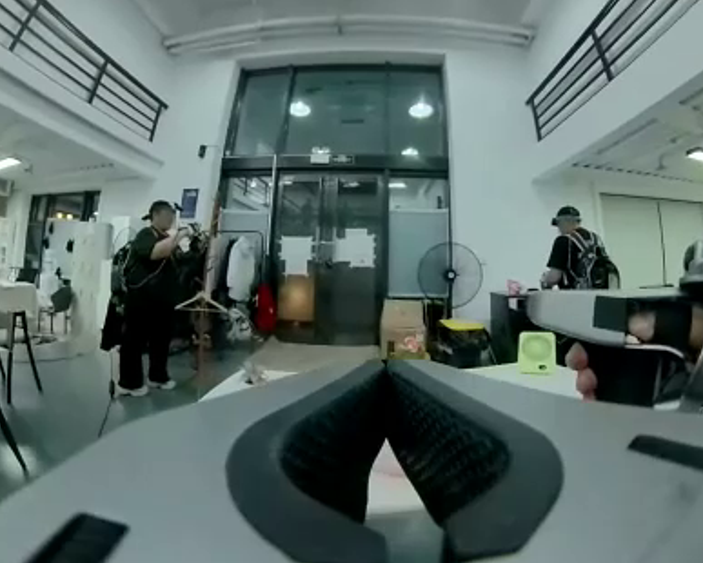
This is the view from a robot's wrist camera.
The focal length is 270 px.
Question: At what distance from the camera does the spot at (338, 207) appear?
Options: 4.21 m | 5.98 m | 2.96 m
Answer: 4.21 m

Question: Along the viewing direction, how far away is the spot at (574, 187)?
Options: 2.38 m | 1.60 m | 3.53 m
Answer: 3.53 m

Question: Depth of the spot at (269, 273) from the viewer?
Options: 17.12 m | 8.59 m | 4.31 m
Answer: 4.31 m

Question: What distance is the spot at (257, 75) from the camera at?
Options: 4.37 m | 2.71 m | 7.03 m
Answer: 4.37 m

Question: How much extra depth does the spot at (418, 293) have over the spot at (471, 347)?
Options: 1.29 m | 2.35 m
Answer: 1.29 m

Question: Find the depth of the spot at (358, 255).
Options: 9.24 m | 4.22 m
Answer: 4.22 m

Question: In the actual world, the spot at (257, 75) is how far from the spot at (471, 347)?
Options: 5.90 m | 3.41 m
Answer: 5.90 m

